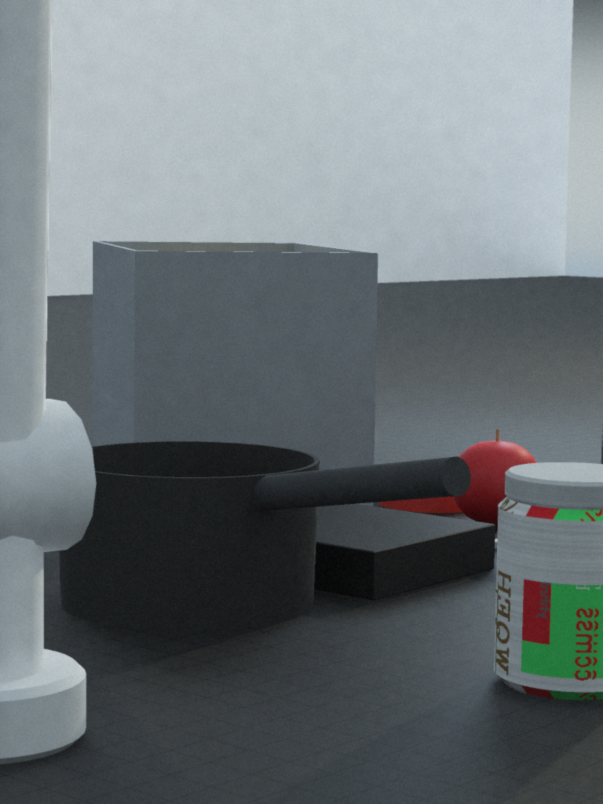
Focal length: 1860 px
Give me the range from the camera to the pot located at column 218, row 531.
Maybe 1129 millimetres.
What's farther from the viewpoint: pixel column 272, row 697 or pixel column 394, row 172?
pixel column 394, row 172
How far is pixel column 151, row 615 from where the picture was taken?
Somewhere near 1134 millimetres.
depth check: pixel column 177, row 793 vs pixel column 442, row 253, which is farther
Pixel column 442, row 253 is farther.
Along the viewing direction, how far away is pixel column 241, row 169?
I'd say 5297 millimetres.
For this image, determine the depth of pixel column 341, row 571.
Close to 1244 millimetres.
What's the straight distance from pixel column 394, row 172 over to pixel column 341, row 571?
It's about 4658 millimetres.
